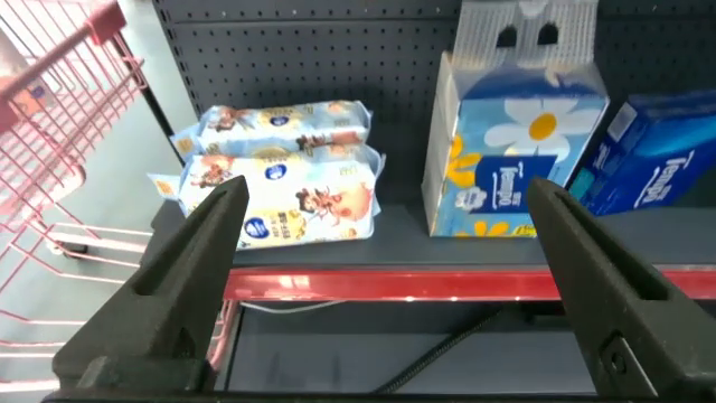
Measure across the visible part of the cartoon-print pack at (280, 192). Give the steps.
Physical size ≈ 10.7 cm
Opposite edges: (277, 153), (284, 244)
Size in the image = √((284 − 277)² + (244 − 153)²) = 91 px
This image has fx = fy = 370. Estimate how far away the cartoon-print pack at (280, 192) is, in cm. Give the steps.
Distance from the camera = focal length × physical size ÷ size in the image = 370 × 10.7 ÷ 91 = 43.5 cm
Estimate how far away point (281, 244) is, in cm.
44.5
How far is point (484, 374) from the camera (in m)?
0.745
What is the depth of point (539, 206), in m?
0.121
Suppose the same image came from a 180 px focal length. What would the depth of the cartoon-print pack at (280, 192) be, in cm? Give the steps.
Distance from the camera = focal length × physical size ÷ size in the image = 180 × 10.7 ÷ 91 = 21.2 cm
